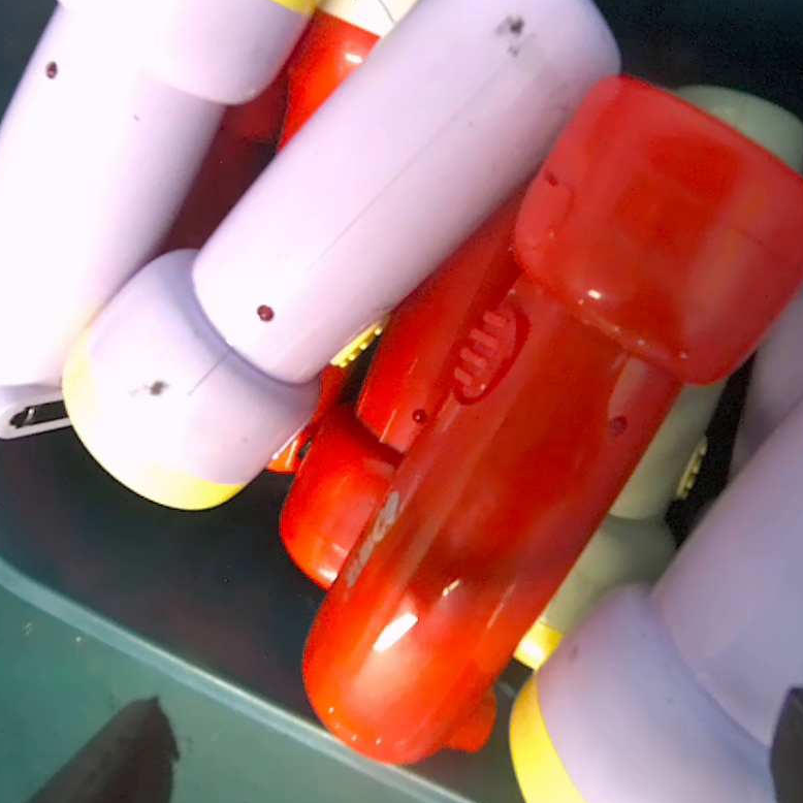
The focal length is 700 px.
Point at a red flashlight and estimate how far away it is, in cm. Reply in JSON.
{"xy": [673, 233], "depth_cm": 10.4}
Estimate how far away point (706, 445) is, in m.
0.153
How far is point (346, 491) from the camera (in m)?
0.152
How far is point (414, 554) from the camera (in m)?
0.122
